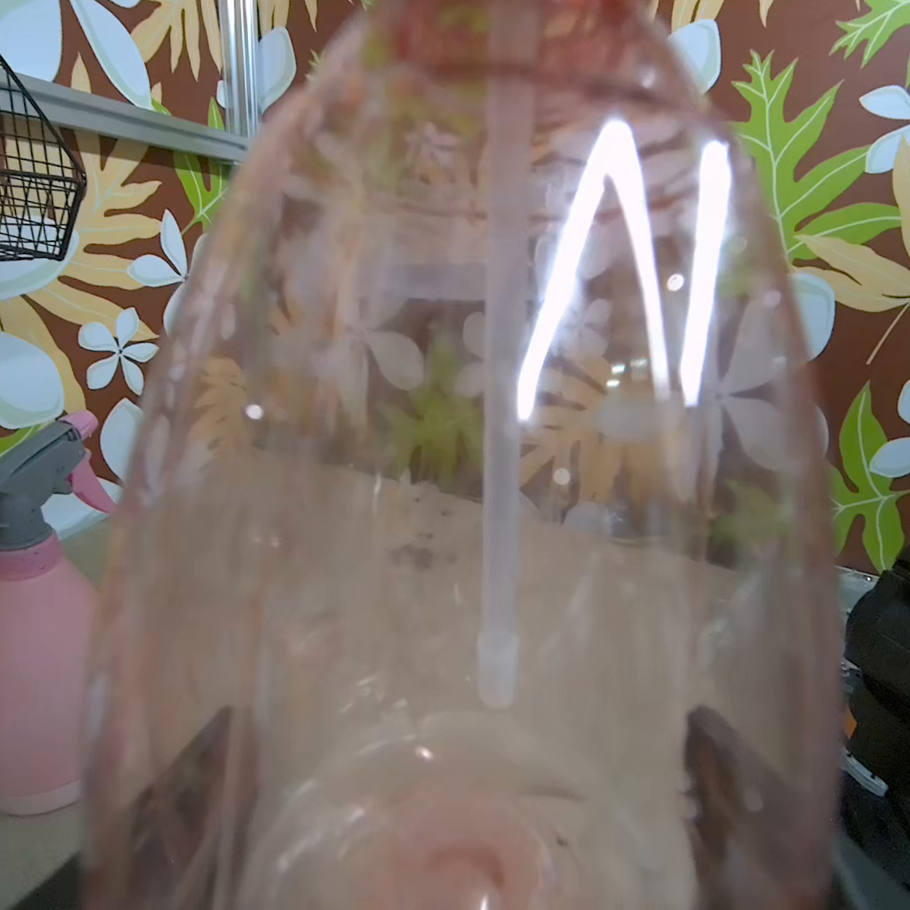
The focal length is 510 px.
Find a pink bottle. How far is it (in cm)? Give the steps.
Position in the image: (38, 601)
Endpoints: (10, 451), (72, 801)
Span in the image = √((72 - 10)² + (801 - 451)²) = 355 px
Actual span ≈ 19.7 cm
Depth = focal length × actual span / span in the image = 510 × 19.7 / 355 = 28.3 cm
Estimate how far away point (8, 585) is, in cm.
26.9
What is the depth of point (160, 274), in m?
0.627
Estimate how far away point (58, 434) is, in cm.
28.4
